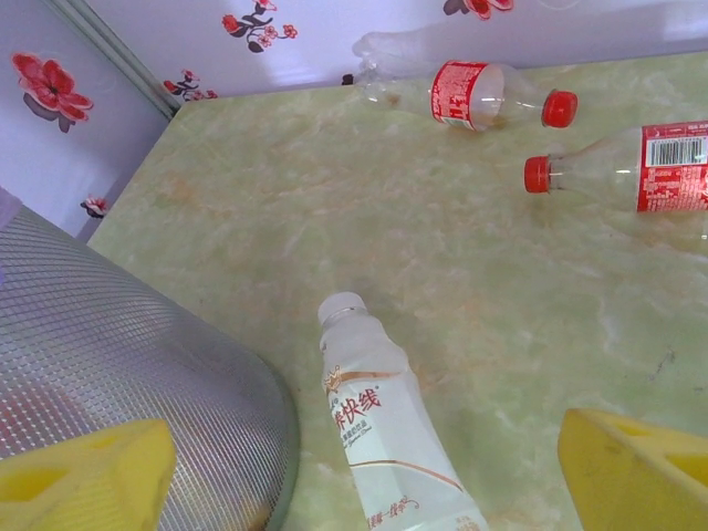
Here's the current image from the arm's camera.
Relative to the gripper, how far over to the left or right is the white bottle at (x=409, y=487)? Answer: 2.8 centimeters to the right
Does the TCP fall short of the white bottle at (x=409, y=487) after 7 centimeters along its heading? Answer: Yes
